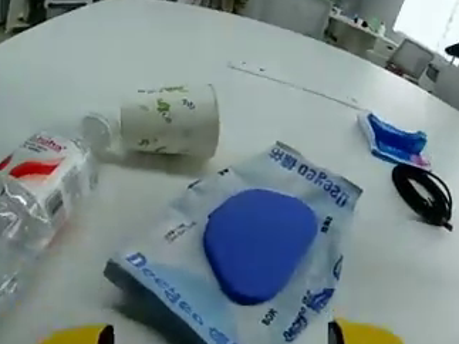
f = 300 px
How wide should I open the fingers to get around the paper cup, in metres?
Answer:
0.080
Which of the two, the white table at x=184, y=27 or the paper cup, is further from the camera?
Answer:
white table
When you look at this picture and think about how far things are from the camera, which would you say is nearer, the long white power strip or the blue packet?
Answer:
blue packet
